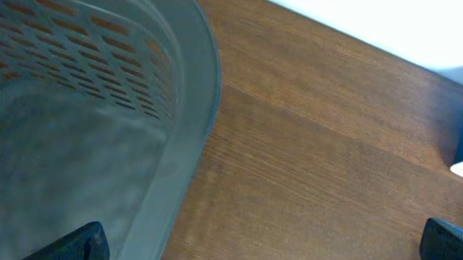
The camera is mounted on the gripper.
Counting only the direction the gripper points, the basket near (85, 68) is ahead of the jaw tips by 22.0 cm.
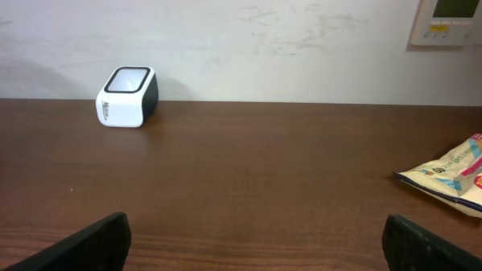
Counting only the direction the gripper points, the packet near (465, 178) is ahead of the jaw tips by 21.2 cm.
